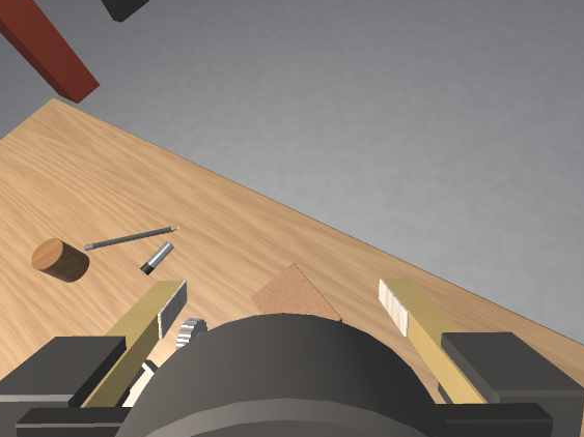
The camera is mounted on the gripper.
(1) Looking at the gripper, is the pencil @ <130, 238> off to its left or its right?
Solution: left
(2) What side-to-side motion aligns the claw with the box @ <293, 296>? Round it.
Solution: right 1 cm
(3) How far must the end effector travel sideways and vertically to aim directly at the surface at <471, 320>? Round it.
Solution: right 20 cm, down 10 cm
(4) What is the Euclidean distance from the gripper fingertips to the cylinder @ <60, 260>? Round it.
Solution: 39 cm
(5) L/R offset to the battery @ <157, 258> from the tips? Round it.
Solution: left 17 cm
